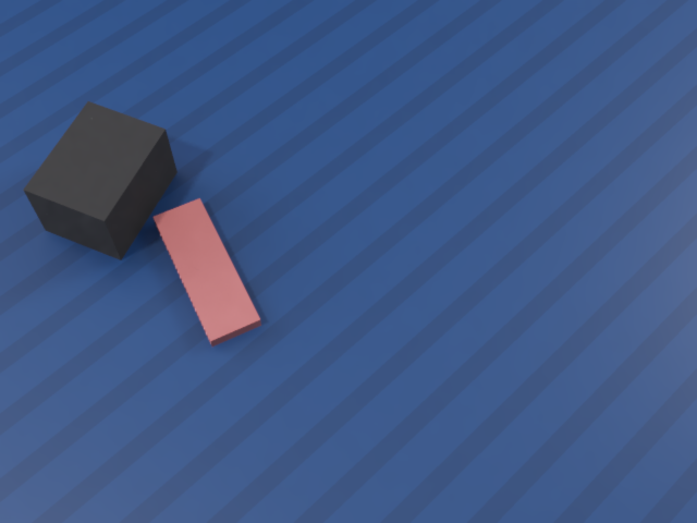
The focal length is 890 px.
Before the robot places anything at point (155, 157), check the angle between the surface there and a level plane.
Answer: Approximately 89 deg.
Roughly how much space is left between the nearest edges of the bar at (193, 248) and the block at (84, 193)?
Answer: Approximately 6 mm.
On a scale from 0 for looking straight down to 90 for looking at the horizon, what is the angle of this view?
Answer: Approximately 30 deg.
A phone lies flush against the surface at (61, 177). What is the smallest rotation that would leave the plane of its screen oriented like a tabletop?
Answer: Approximately 0 deg.
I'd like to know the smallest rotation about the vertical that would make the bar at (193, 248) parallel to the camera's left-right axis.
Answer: Approximately 63 deg.
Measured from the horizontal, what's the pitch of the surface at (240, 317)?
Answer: Approximately 0 deg.
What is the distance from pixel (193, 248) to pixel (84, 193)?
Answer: Approximately 72 mm.
